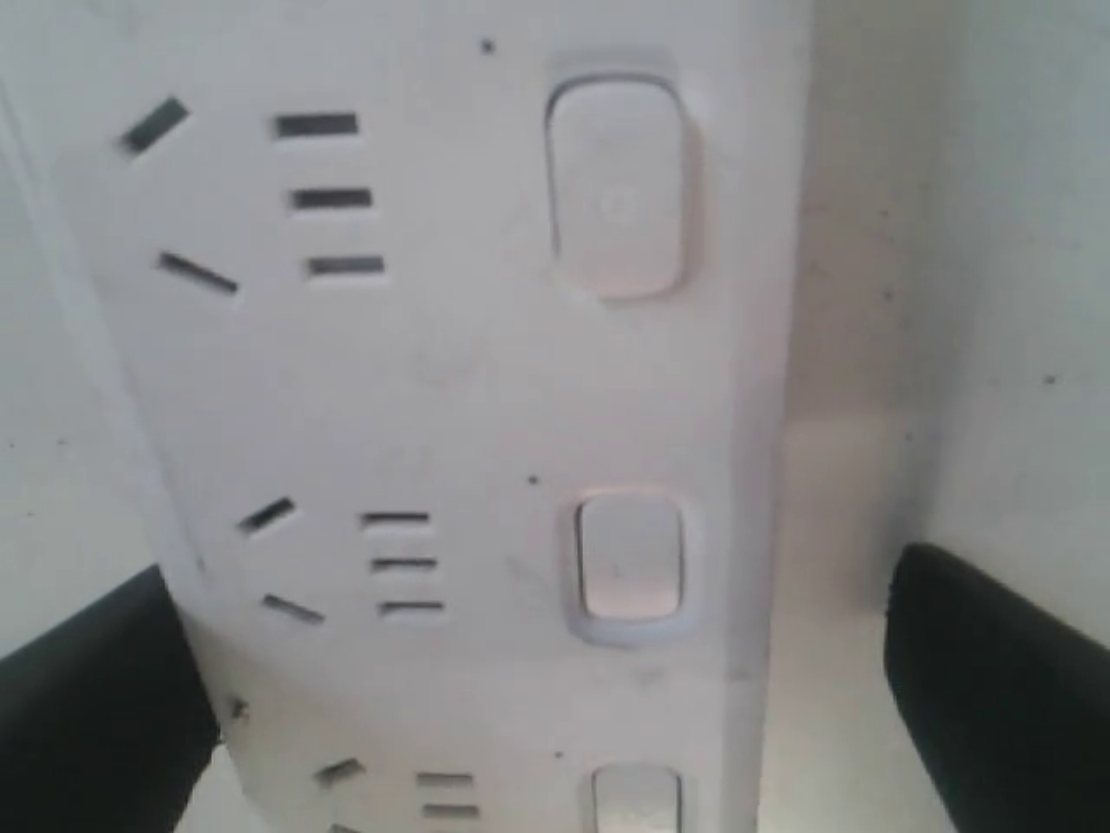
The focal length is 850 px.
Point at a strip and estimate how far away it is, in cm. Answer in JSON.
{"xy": [453, 398], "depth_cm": 8.2}
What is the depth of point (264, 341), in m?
0.081
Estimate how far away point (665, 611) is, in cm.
9.3
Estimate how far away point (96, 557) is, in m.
0.140
